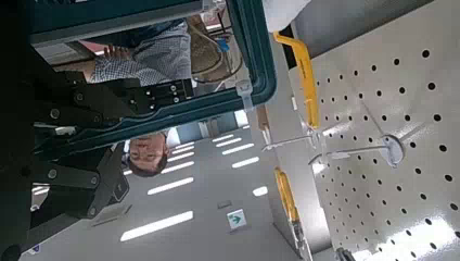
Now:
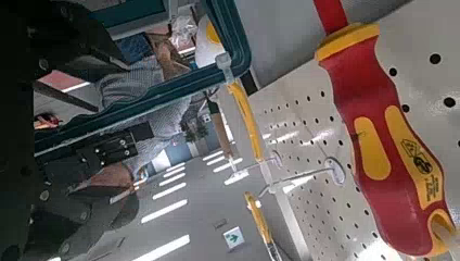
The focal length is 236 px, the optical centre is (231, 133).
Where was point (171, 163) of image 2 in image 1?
[181, 141]
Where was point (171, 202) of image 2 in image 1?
[178, 179]
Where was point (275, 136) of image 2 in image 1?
hidden
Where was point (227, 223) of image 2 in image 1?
[231, 204]
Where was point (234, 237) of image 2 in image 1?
[237, 219]
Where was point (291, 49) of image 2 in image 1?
[355, 15]
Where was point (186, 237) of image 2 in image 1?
[189, 213]
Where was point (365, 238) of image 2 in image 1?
[412, 224]
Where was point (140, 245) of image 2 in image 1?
[145, 215]
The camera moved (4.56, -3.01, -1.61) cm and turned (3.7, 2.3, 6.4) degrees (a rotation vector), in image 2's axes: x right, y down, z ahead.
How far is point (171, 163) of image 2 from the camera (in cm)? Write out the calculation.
Same point in image 1: (181, 141)
Lens distortion: small
With the camera's turn undone = (181, 141) rotated by (-3.7, -2.3, -6.4) degrees = (173, 163)
Disparity in x = 173 − 171 = 2 px, too small to triangulate
Depth ≈ 521.0 cm
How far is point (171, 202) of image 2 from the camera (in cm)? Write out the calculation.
Same point in image 1: (178, 179)
Lens distortion: small
With the camera's turn undone = (178, 179) rotated by (-3.7, -2.3, -6.4) degrees = (174, 202)
Disparity in x = 174 − 171 = 3 px, too small to triangulate
Depth ≈ 401.3 cm
